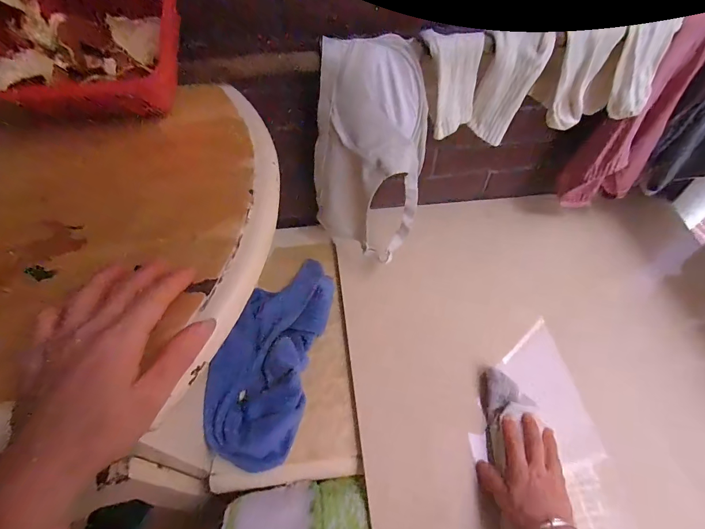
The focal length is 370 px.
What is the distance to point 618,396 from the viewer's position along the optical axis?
709 millimetres

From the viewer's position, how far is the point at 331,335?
1.897 feet

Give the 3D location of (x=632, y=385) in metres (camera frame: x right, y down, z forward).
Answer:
(0.520, 0.225, 0.681)

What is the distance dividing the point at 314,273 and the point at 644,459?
0.648m

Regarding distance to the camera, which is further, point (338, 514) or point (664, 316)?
point (664, 316)

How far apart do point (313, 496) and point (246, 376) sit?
0.175 metres

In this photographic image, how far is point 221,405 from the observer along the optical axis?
0.485m

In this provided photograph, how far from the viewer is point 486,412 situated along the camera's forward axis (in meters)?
0.505

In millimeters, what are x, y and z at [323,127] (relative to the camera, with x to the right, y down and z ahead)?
(-40, -190, 506)

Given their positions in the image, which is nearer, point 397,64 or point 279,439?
point 397,64

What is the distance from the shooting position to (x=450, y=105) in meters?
0.486

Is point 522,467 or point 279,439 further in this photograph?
point 279,439

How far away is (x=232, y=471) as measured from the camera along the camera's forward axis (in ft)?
1.563

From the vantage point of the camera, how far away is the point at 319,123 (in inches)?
19.93

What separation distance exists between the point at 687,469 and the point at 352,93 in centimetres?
72.7

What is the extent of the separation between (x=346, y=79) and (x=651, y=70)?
403mm

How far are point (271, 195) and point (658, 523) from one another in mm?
767

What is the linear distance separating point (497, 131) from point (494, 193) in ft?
0.776

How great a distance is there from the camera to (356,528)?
430 mm

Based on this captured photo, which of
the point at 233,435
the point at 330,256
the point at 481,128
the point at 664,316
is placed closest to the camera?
the point at 233,435

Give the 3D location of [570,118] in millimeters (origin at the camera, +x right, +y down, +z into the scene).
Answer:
(304, -204, 511)

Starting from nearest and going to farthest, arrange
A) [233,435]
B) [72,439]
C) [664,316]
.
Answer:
[72,439] < [233,435] < [664,316]

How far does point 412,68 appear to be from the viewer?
446mm
